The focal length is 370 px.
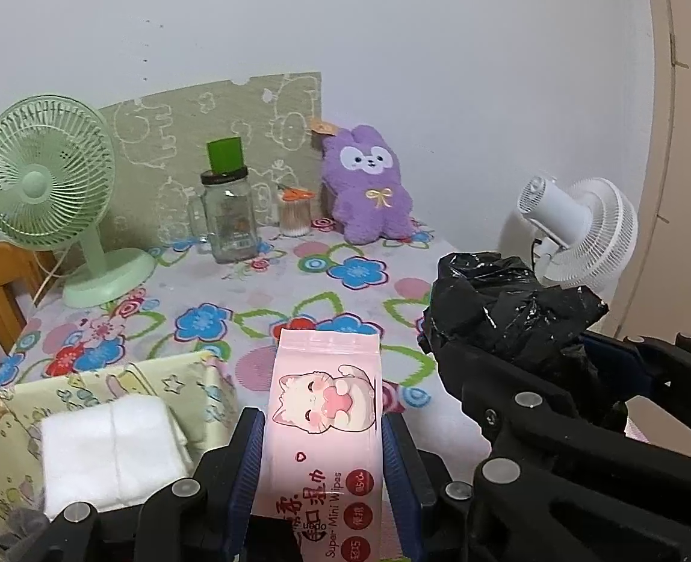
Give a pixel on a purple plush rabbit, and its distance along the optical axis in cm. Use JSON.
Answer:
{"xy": [366, 186], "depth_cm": 58.8}

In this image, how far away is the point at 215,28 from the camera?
0.499 m

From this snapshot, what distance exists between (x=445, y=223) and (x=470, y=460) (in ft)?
2.092

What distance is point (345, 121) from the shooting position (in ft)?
2.136

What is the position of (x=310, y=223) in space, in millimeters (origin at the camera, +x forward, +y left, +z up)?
(662, 61, 103)

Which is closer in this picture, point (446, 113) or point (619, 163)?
point (446, 113)

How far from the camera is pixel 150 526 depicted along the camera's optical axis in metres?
0.056

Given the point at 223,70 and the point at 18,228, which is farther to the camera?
the point at 223,70

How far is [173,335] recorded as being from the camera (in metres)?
0.399

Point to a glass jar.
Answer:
(228, 216)

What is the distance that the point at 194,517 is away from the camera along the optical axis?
0.064 m

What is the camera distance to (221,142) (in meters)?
0.482

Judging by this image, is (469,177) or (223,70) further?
(469,177)

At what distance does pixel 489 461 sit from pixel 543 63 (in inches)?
37.76

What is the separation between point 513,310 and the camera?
112 millimetres

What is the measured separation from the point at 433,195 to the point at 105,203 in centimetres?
62.8

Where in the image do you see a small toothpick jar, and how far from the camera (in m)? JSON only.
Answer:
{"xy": [295, 213], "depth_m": 0.620}

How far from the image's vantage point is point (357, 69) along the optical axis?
0.607 meters

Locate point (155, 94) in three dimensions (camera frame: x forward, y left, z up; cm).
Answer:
(52.1, 31.6, 33.3)

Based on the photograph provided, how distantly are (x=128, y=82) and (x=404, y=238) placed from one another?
554mm

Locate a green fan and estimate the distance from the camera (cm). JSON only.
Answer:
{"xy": [44, 186], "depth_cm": 33.1}

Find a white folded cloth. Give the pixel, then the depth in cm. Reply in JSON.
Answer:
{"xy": [111, 451], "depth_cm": 15.7}
